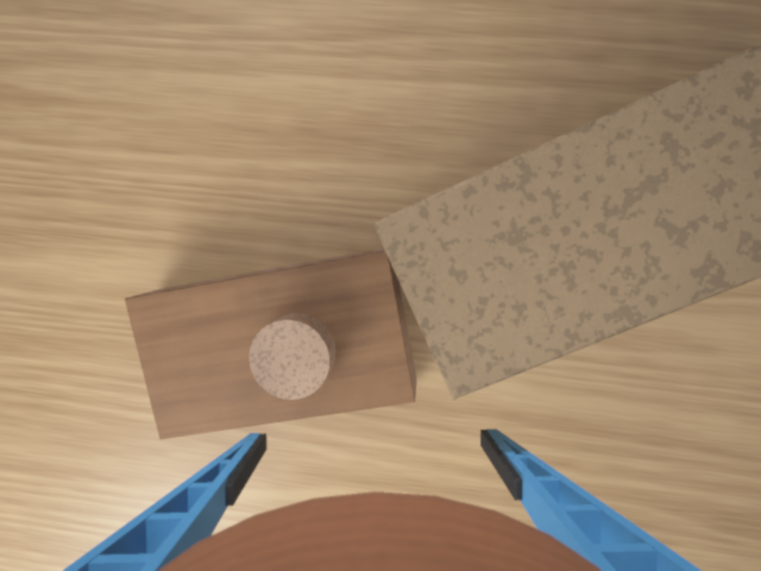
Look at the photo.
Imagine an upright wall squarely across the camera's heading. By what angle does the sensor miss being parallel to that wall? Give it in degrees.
81
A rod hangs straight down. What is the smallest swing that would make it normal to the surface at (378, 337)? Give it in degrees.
0
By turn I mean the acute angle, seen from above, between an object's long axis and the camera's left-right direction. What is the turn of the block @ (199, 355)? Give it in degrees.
11
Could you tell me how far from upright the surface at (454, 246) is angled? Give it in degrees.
90
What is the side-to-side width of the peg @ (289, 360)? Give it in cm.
4
